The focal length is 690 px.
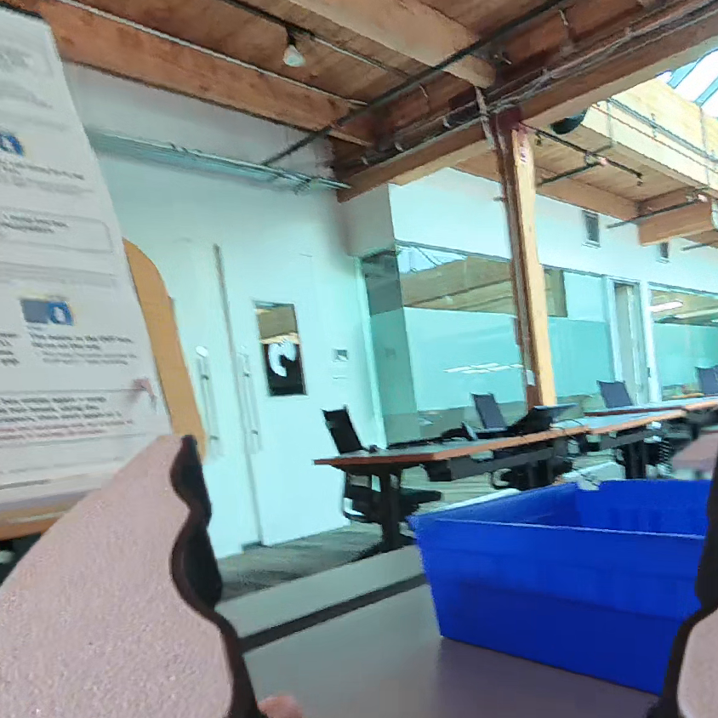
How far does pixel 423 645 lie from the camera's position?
1.709ft

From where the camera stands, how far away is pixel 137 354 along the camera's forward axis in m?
0.627

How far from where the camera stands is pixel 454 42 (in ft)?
16.238

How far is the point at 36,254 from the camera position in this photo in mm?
611

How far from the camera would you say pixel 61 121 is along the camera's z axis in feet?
2.273

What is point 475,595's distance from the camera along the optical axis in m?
0.483

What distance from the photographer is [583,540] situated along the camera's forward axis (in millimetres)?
389

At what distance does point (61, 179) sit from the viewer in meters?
0.658

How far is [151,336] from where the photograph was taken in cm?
64.4

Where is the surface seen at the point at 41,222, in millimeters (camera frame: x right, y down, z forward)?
(-244, -96, 627)
